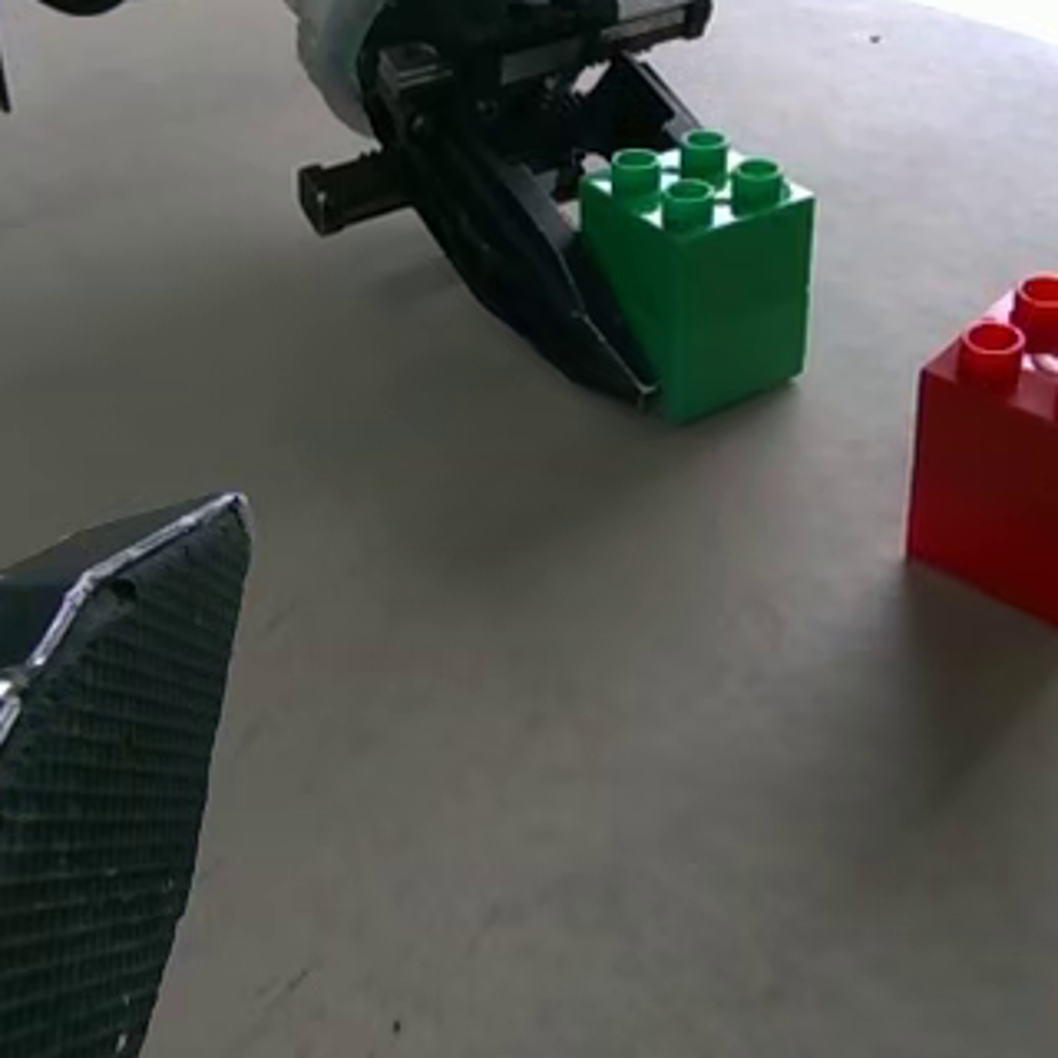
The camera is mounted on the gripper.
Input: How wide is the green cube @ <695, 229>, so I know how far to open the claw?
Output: 3.8cm
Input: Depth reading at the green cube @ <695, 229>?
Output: 22.3cm
